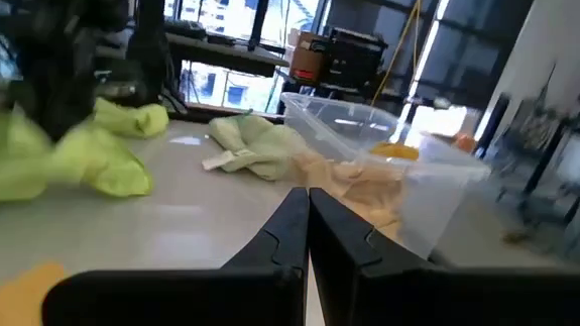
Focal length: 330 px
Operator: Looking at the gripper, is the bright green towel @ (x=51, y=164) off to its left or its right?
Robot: Left
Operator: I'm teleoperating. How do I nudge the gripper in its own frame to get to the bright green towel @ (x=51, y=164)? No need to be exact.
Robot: Left by 23 centimeters, down by 7 centimeters, forward by 20 centimeters
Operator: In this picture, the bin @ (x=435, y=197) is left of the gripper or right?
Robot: Right
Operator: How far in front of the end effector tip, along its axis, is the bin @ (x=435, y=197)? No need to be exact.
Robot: 24 centimeters
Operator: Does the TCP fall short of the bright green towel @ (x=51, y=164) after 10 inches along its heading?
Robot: No
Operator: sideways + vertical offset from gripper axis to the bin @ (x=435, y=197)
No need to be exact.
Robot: Right by 17 centimeters, down by 13 centimeters
